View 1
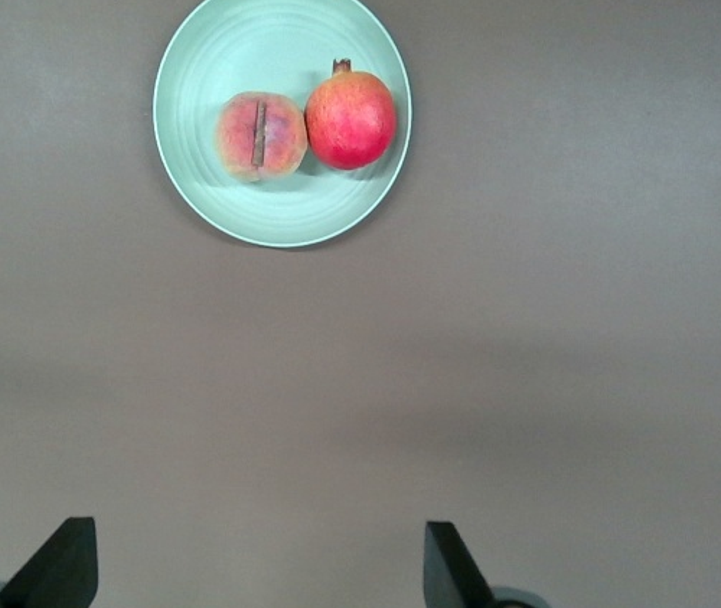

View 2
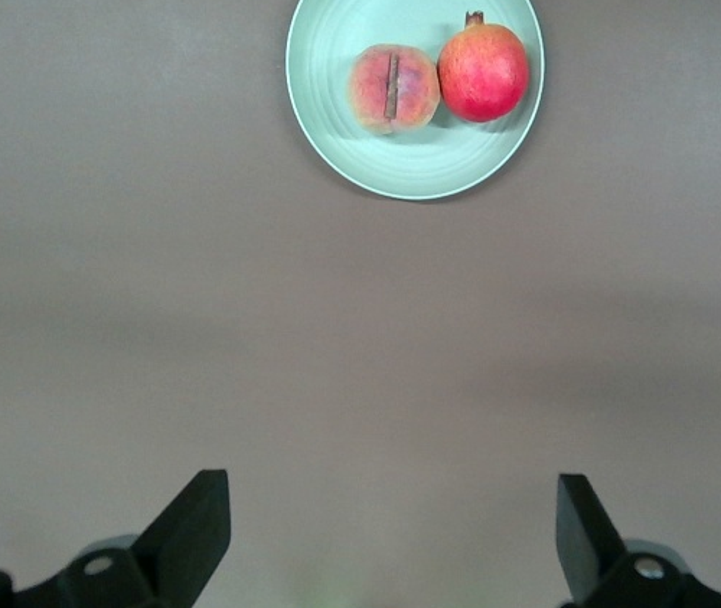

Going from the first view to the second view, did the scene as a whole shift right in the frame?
Yes.
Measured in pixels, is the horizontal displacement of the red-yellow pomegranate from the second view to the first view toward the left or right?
Left.
